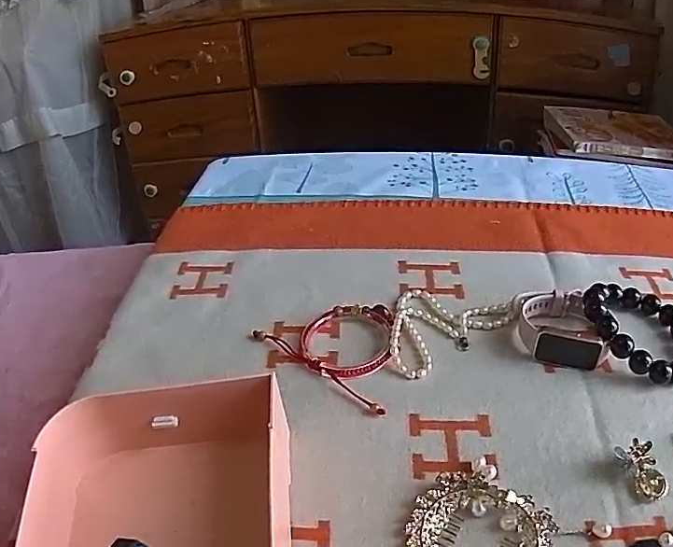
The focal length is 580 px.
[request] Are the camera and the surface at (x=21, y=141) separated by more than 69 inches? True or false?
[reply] False
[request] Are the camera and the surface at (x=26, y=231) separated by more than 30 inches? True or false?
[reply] True
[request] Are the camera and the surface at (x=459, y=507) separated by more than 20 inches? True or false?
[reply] False
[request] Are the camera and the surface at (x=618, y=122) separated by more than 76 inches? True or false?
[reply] False
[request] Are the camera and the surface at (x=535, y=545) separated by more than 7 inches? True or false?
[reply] True
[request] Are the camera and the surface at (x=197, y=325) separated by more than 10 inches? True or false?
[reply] True
